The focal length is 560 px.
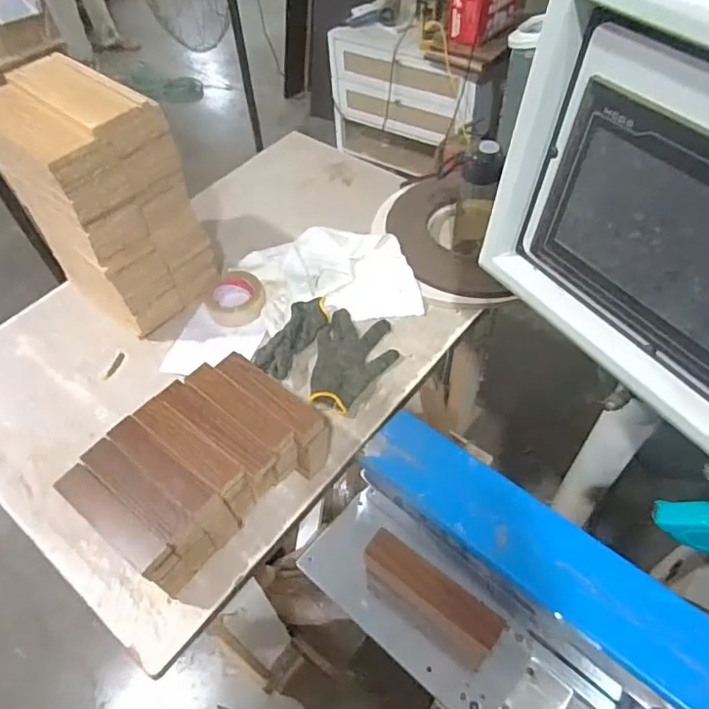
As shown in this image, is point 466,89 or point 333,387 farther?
point 466,89

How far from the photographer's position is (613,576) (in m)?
0.610

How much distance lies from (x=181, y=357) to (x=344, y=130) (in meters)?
1.995

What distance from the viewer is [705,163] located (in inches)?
16.92

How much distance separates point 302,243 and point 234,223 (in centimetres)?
20.3

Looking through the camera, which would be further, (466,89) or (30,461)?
(466,89)

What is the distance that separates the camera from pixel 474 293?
3.334ft

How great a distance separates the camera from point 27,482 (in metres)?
0.861

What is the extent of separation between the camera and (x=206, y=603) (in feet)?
2.432

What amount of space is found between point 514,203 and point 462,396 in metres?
0.890

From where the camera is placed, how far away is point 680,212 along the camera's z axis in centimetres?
46.4

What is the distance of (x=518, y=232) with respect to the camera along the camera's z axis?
2.083 ft

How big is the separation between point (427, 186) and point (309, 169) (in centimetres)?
30.0

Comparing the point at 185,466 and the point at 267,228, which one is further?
the point at 267,228

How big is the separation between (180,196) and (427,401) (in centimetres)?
84.4

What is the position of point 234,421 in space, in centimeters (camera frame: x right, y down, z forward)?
(-15.3, 8.6, 71.7)

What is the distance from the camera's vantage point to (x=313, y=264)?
1093mm

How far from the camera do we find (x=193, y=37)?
2444 mm

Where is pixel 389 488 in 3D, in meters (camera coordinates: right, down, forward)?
(0.044, 0.171, 0.715)

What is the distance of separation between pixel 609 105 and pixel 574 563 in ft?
1.528

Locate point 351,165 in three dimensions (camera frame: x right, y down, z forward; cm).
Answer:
(-0.8, -44.6, 132.1)

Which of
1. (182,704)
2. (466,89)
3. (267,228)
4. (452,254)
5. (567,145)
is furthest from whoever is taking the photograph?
(466,89)

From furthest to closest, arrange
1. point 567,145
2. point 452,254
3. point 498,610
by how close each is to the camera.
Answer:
point 452,254, point 498,610, point 567,145
